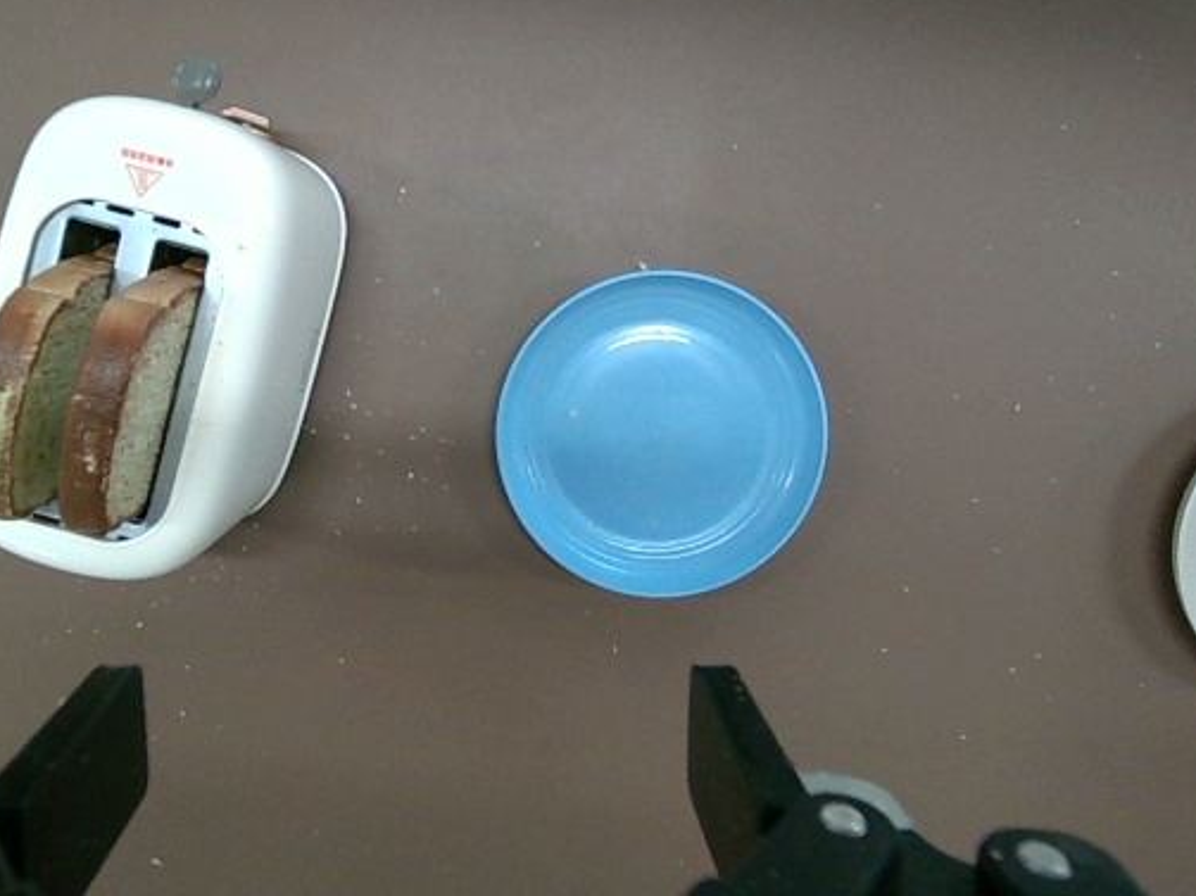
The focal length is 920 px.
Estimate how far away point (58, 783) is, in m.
0.119
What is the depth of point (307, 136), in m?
0.569
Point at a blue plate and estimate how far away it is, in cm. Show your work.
Position in the image: (664, 426)
Edge pixels: (498, 433), (826, 433)
Size in the image = 826 - 498 = 328 px
Physical size ≈ 19.7 cm
Distance from the camera = focal length * physical size / size in the image = 920 * 19.7 / 328 = 55.3 cm
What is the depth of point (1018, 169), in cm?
56.7
